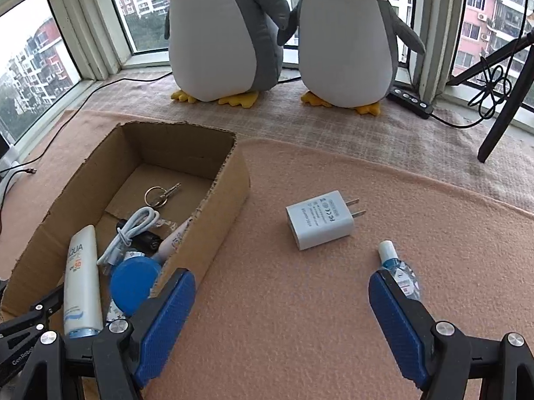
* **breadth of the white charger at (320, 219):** 5 cm.
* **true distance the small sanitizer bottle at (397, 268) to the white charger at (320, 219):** 7 cm.
